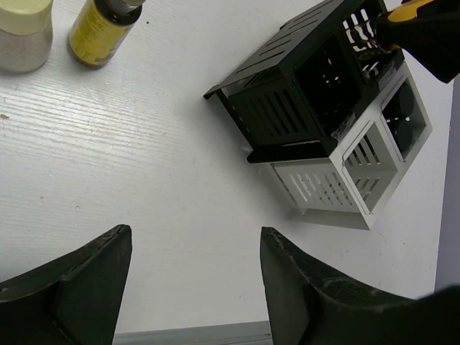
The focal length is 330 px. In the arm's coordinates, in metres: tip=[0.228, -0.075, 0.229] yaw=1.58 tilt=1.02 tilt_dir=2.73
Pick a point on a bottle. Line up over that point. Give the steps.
Bottle: at (107, 17)
Spot straight below the gripper: (83, 213)
Error right in the picture ~ -0.008 m (measured parallel to the ground, though from here the point appears right of the landing spot)
Error up in the picture ~ 0.149 m
Picture right, in the arm's axes = (cos(yaw), sin(yaw)) = (cos(1.58), sin(1.58)) = (-0.009, 1.000)
Picture up, in the arm's axes = (-sin(yaw), cos(yaw)) = (-1.000, -0.009)
Move = error right * picture right + error up * picture up = -0.008 * (-0.009, 1.000) + 0.149 * (-1.000, -0.009) = (-0.149, -0.009) m
Target = tip + move = (0.228, -0.075) + (-0.149, -0.009) = (0.079, -0.084) m
Distance to move = sqrt((-0.149)**2 + (-0.009)**2) = 0.149 m
Lined up already (within 0.02 m)? 0.149 >= 0.02, so no
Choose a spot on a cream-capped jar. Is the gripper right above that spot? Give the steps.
Cream-capped jar: at (11, 30)
Spot straight below the gripper: (83, 213)
Error right in the picture ~ -0.068 m
Error up in the picture ~ 0.134 m
Picture right, in the arm's axes = (cos(yaw), sin(yaw)) = (cos(1.58), sin(1.58)) = (-0.009, 1.000)
Picture up, in the arm's axes = (-sin(yaw), cos(yaw)) = (-1.000, -0.009)
Move = error right * picture right + error up * picture up = -0.068 * (-0.009, 1.000) + 0.134 * (-1.000, -0.009) = (-0.133, -0.069) m
Target = tip + move = (0.228, -0.075) + (-0.133, -0.069) = (0.095, -0.144) m
Distance to move = sqrt((-0.133)**2 + (-0.069)**2) = 0.150 m
Lined up (within 0.02 m)? 0.150 >= 0.02, so no
